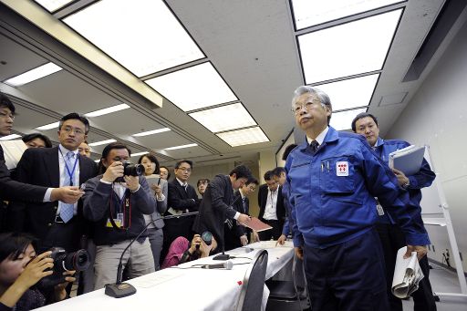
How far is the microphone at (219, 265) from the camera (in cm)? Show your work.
Opposite edges: (202, 265), (233, 265)
Actual span parallel to the image plane ≈ 17.1 cm
Span in pixels = 233 - 202 = 31 px
Focal length ≈ 250 px
Distance = focal length × actual span / span in pixels = 250 × 17.1 / 31 = 137.9 cm
